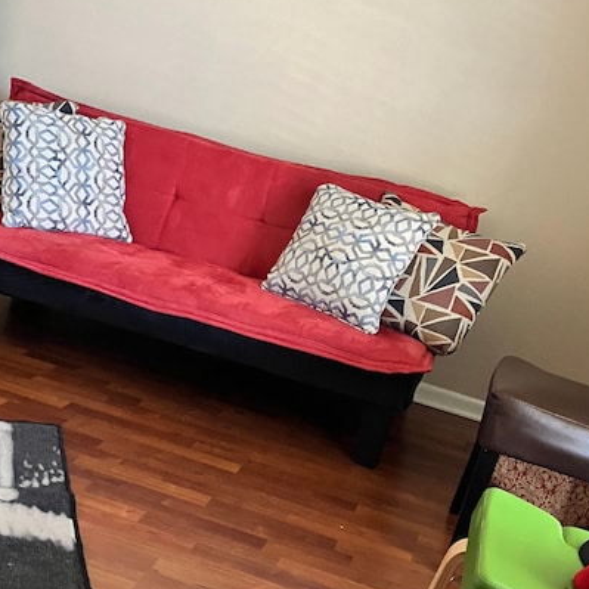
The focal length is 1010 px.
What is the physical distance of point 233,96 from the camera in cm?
397

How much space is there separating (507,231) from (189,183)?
47.9 inches

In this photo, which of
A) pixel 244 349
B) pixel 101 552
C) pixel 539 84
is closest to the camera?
pixel 101 552

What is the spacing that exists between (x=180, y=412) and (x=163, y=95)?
145 centimetres

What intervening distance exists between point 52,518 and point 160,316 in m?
1.01

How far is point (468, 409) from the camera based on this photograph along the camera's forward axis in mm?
3962

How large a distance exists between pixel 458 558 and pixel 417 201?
193cm

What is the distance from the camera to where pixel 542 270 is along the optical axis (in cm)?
386

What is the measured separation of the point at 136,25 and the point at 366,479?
2.05 meters

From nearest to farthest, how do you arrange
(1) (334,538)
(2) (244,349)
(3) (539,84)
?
1. (1) (334,538)
2. (2) (244,349)
3. (3) (539,84)

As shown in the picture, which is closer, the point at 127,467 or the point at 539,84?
the point at 127,467

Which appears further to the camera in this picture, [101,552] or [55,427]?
[55,427]

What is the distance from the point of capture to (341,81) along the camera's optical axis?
389 cm

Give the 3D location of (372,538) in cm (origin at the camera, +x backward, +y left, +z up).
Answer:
(-265, -20, -64)

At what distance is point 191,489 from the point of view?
2631 mm

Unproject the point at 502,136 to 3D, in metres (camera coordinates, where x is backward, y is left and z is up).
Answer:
(-3.81, -0.78, 0.59)

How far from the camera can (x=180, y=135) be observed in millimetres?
3757

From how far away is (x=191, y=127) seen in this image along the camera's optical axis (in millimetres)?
4024

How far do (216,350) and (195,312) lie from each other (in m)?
0.14

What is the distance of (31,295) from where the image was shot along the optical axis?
3224mm

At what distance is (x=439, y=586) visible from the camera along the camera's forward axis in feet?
6.24

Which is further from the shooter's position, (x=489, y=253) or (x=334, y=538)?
(x=489, y=253)

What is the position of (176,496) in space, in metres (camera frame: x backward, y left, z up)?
(-2.56, 0.30, -0.51)
